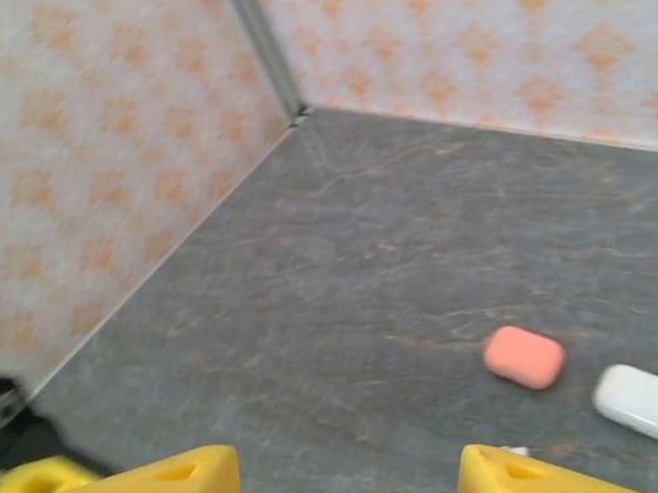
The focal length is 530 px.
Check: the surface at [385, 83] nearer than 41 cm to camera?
No

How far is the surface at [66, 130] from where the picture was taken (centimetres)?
Around 68.0 cm.

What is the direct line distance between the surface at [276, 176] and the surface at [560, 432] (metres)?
About 0.521 m, straight-line.

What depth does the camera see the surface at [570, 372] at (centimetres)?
I'd estimate 41.9 cm.

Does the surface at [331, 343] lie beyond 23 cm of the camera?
Yes

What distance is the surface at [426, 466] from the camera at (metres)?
0.410 m, roughly.

